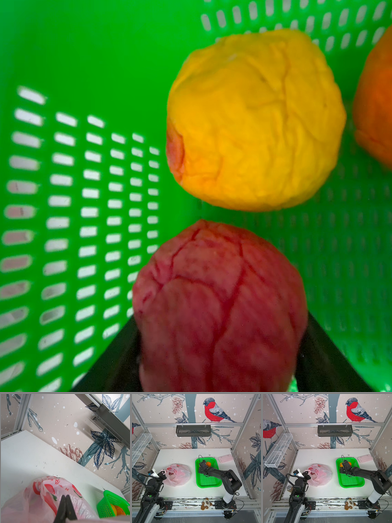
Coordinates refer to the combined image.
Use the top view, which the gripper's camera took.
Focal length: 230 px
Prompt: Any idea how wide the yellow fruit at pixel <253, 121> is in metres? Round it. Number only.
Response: 0.06

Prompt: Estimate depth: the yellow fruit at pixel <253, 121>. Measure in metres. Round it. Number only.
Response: 0.07

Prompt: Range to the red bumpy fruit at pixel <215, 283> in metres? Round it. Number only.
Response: 0.07

